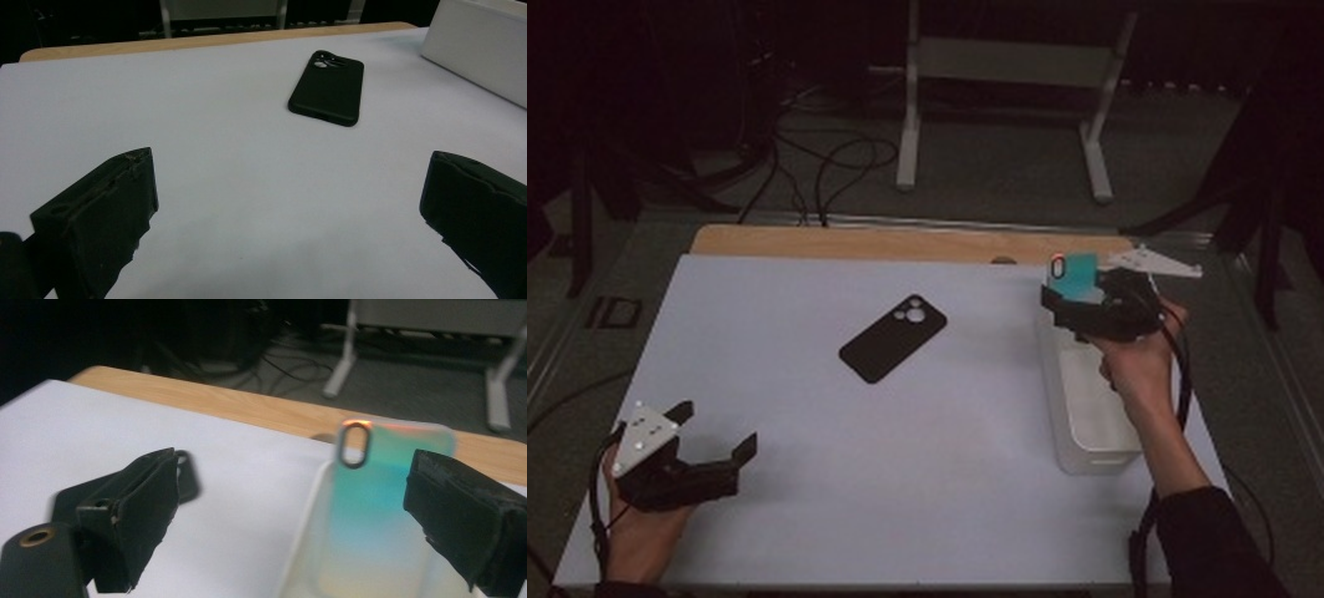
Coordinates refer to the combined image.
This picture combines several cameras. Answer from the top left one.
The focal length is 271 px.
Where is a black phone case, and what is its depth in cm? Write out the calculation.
Location: (328, 89)
Endpoints: (299, 79), (359, 95)
Size in the image = √((359 - 299)² + (95 - 79)²) = 62 px
Real size ≈ 7.4 cm
Depth = focal length × real size / size in the image = 271 × 7.4 / 62 = 32.3 cm
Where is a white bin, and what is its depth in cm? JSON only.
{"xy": [479, 50], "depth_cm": 37.6}
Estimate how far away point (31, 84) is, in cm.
29.0
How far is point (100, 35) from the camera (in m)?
1.627
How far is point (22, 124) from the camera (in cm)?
24.4
